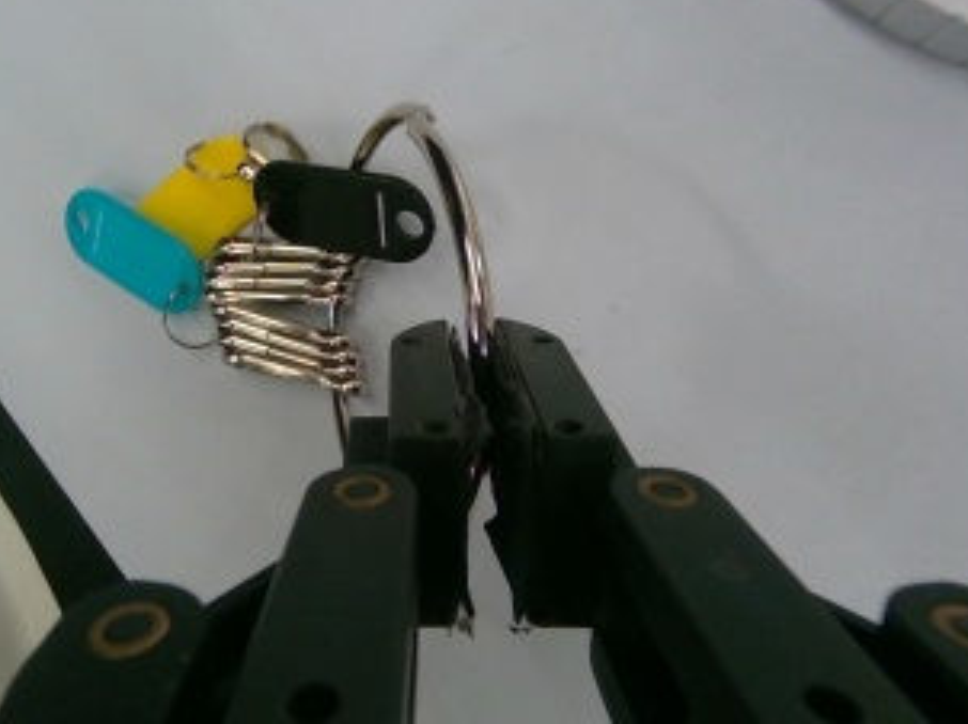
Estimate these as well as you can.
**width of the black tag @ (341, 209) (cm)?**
2.0 cm

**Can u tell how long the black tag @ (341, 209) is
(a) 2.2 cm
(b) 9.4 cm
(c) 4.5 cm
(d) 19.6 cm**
c

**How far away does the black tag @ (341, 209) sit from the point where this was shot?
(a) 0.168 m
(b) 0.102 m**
a

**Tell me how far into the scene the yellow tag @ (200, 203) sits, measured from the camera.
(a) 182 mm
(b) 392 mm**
a

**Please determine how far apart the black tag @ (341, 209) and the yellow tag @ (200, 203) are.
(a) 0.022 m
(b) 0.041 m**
b

